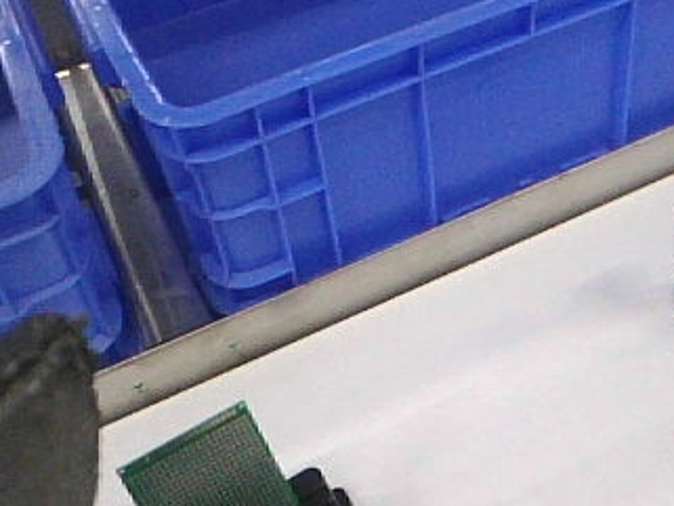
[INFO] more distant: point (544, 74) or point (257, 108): point (544, 74)
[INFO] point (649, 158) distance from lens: 657 millimetres
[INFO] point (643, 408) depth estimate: 542 millimetres
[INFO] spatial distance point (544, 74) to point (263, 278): 200 millimetres
